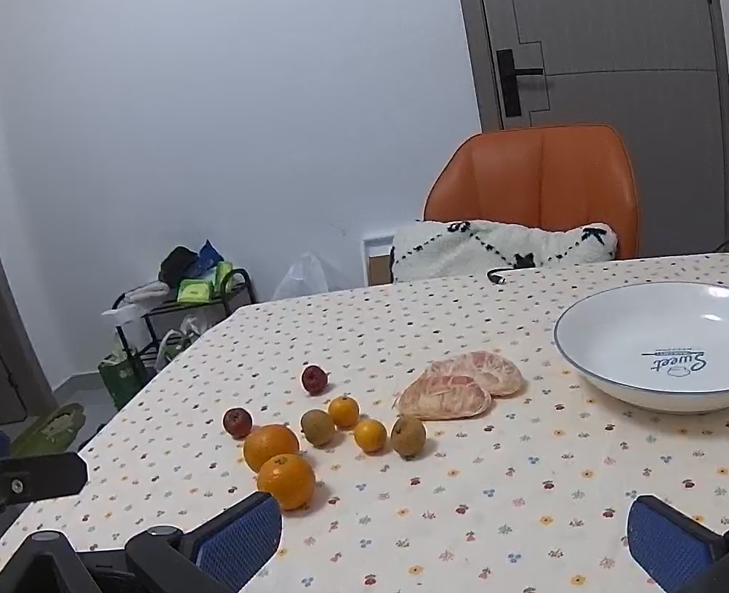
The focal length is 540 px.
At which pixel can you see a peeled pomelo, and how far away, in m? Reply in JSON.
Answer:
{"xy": [461, 385], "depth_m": 0.417}

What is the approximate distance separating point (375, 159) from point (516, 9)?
0.74 metres

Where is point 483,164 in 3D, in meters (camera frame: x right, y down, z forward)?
(0.255, -0.297, 1.160)

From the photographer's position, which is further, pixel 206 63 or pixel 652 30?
pixel 206 63

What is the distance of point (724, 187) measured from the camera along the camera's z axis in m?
1.61

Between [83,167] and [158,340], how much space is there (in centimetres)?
90.1

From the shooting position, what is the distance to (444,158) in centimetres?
188.2

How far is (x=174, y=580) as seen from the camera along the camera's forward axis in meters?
0.07

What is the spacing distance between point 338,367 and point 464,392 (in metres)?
0.17

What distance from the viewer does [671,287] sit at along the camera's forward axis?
45.8 centimetres

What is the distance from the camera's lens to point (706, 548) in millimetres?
78

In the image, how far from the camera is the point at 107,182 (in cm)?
225.8

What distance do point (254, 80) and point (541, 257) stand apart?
1438mm

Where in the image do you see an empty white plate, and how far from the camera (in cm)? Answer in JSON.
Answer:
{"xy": [679, 341], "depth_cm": 41.7}

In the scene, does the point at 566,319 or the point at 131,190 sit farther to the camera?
the point at 131,190

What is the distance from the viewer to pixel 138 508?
0.39m

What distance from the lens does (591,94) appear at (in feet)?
5.42

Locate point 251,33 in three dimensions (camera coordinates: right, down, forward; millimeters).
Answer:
(-463, -1011, 1884)

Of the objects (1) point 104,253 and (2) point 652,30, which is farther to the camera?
(1) point 104,253
